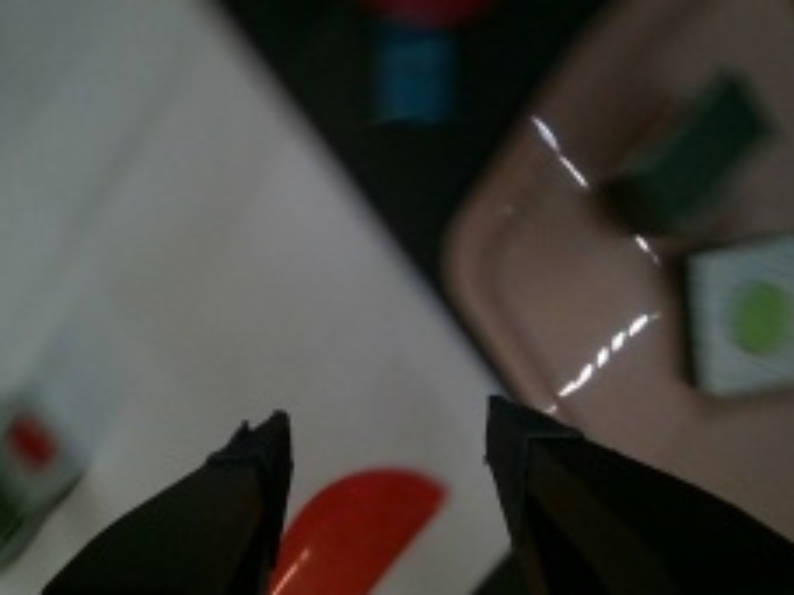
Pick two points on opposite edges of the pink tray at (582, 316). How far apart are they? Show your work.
Real span ~ 12.2 cm
Edge pixels: (452, 232), (774, 232)
Apparent span = 774 - 452 = 322 px
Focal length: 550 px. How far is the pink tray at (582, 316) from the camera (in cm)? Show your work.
Distance from the camera = focal length * real span / apparent span = 550 * 12.2 / 322 = 20.8 cm
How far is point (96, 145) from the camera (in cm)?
23.4
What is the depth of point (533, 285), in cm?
22.0
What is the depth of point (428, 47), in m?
0.212
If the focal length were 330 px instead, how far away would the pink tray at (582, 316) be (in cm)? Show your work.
Distance from the camera = focal length * real span / apparent span = 330 * 12.2 / 322 = 12.5 cm
